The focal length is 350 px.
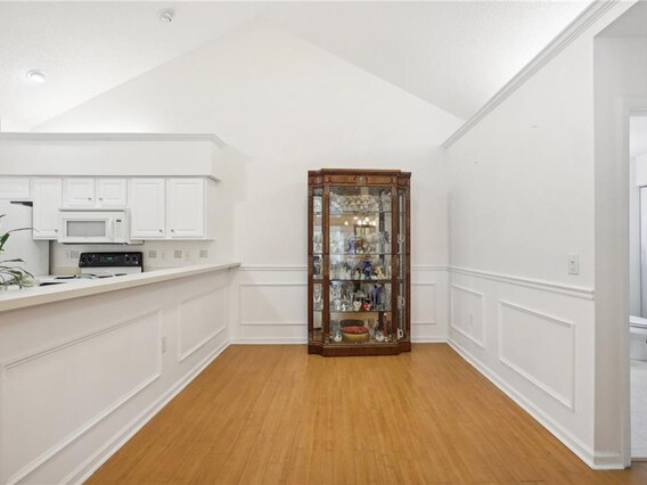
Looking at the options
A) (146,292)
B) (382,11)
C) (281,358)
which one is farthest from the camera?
(281,358)

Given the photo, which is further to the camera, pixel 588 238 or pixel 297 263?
pixel 297 263

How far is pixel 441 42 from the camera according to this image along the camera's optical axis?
10.3ft

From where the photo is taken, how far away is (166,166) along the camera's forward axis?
4102mm

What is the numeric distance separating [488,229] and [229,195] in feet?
9.80

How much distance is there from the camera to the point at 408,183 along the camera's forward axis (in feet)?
13.2

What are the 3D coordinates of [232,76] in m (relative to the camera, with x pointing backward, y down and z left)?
(-4.47, -2.07, 1.12)

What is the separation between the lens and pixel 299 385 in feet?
10.1

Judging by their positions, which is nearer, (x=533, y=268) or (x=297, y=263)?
(x=533, y=268)

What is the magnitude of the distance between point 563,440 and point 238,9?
4860 mm

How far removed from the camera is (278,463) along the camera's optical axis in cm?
198

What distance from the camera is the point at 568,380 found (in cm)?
211

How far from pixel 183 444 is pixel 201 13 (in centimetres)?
400

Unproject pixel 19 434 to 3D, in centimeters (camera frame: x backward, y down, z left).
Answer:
(-151, 79, 125)

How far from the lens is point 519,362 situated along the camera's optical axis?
8.76ft

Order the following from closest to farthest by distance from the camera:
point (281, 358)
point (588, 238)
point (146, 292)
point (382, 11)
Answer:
point (588, 238)
point (146, 292)
point (382, 11)
point (281, 358)

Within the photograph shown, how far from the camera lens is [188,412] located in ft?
8.48

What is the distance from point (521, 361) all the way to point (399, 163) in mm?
2661

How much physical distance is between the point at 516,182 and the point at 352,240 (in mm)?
1852

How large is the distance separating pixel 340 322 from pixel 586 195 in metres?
2.75

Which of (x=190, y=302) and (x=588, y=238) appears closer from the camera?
(x=588, y=238)

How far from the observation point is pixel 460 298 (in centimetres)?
394

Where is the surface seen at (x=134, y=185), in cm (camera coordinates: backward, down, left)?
(-412, -65, 214)
